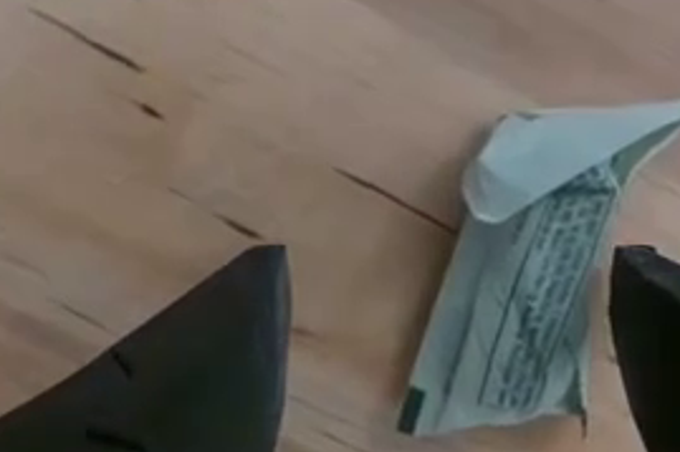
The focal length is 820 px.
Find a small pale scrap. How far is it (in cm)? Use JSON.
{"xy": [501, 369], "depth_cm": 10.8}
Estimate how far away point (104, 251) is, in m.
0.10
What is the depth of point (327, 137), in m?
0.10
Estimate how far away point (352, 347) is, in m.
0.11
